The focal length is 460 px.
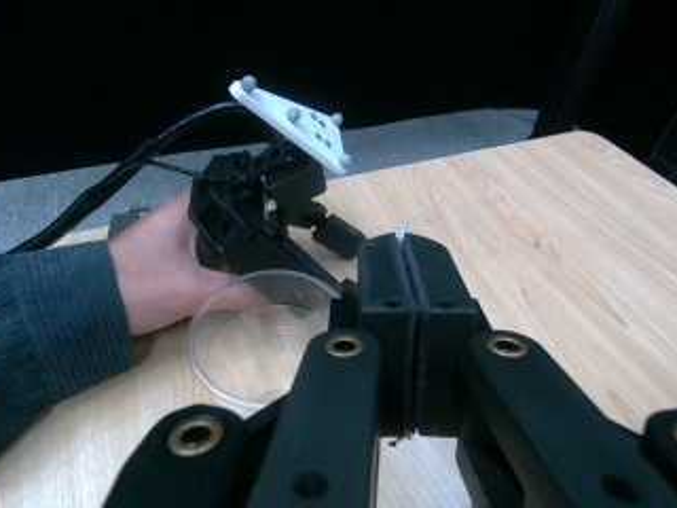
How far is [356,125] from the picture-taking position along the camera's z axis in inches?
51.47

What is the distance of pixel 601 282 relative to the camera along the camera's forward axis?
35.6cm

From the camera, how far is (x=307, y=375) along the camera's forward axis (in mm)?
66

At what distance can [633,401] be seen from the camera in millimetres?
281

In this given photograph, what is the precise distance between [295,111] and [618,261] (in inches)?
12.15

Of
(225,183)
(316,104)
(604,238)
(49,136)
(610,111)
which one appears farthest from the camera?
(610,111)

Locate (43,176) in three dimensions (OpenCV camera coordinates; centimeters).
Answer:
(-73.7, -19.4, 116.6)

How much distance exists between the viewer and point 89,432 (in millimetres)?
253

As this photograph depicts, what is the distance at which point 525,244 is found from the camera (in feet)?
1.261

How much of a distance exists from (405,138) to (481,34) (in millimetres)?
351

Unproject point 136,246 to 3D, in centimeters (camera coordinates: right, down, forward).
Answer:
(-11.4, -0.4, 26.3)

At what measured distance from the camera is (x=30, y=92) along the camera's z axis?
3.169ft

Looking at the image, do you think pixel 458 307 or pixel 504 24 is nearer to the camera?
pixel 458 307

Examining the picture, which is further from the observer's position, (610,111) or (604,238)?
(610,111)

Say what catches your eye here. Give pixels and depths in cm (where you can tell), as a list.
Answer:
- white three-cornered plate (288,121): 21.8 cm
- dark knitted sleeve (5,339): 22.4 cm
- wooden table (591,244): 38.8 cm
- clear round dish (259,337)

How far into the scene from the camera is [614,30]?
3.809 feet

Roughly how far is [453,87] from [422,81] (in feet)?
0.380

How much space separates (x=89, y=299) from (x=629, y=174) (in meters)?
0.504
